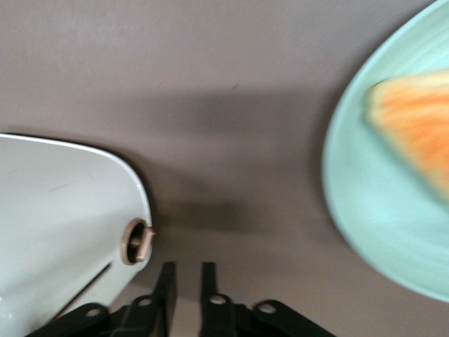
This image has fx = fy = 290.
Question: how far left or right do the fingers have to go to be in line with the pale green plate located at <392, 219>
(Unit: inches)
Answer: Around 5.4 inches to the right.

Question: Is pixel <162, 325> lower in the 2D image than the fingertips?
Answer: Yes.

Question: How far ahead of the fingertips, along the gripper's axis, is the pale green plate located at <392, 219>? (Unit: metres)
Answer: About 0.051 metres along the axis.

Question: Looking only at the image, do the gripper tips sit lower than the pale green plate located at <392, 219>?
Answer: Yes.

